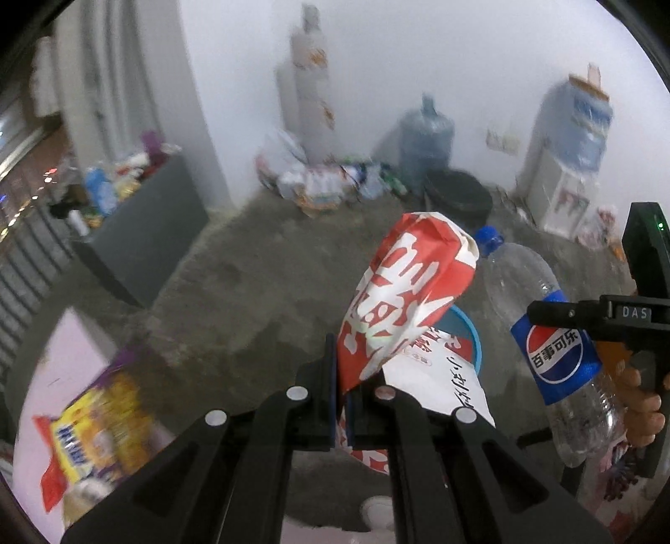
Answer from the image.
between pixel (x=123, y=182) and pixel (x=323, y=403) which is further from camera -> pixel (x=123, y=182)
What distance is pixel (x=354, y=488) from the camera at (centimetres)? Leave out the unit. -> 45.0
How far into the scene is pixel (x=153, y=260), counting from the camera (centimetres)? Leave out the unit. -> 82.3
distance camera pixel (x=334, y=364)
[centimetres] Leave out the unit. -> 9.2
